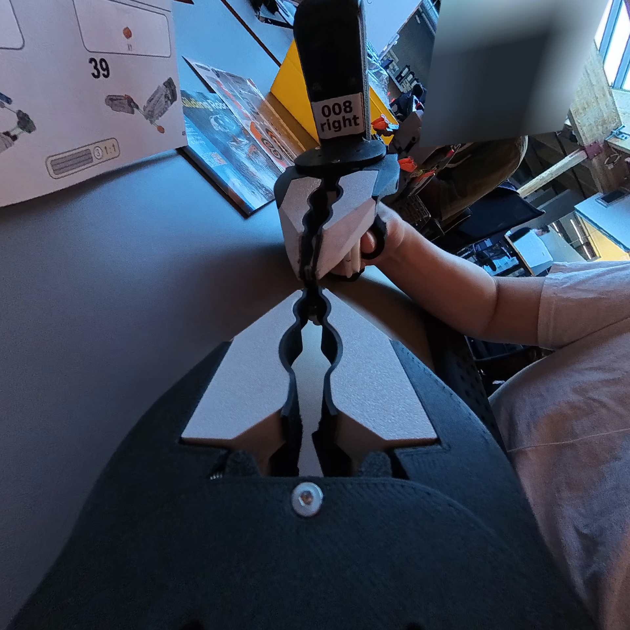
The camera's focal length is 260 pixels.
<question>Please estimate how far the grey table at pixel (119, 289) lies from the yellow bin at pixel (289, 78). No need to be exact.</question>
<answer>0.45 m.</answer>
<question>Please estimate how far the open instruction booklet at pixel (85, 102) lies from the glossy blue magazine at pixel (232, 150). No need to be exact.</question>
<answer>0.14 m.</answer>
<question>Please estimate how far pixel (37, 64) lies from pixel (519, 326). No need to be exact.</question>
<answer>0.48 m.</answer>
<question>Please estimate how far pixel (153, 192) lies from pixel (0, 550). No need to be exact.</question>
<answer>0.17 m.</answer>
<question>Please estimate how far pixel (623, 628) lies from pixel (402, 230). No need to be exact.</question>
<answer>0.37 m.</answer>
